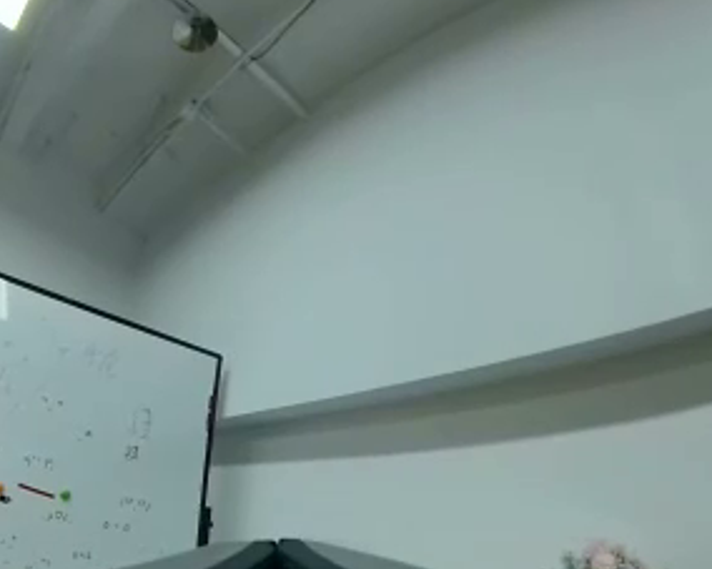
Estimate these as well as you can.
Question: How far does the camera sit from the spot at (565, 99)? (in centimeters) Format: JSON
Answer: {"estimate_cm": 106.5}

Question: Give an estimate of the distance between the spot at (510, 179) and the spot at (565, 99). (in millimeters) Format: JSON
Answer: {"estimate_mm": 332}

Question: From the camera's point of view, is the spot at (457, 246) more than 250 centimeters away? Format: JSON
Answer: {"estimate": false}

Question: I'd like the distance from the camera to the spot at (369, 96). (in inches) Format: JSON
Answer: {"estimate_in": 65.9}

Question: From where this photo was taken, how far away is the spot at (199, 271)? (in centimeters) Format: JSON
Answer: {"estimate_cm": 186.0}

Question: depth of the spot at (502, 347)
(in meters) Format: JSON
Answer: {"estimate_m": 0.839}

